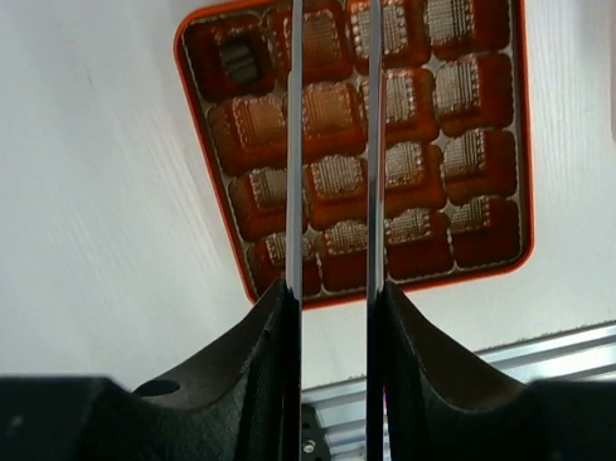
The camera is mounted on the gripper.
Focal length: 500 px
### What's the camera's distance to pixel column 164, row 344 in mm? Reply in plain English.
Judging by eye, pixel column 164, row 344 is 400 mm from the camera.

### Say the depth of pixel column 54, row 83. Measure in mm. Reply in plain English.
From where the picture was taken, pixel column 54, row 83 is about 324 mm away.

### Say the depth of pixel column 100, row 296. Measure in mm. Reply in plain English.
The distance between the lens and pixel column 100, row 296 is 384 mm.

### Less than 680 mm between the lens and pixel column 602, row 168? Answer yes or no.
Yes

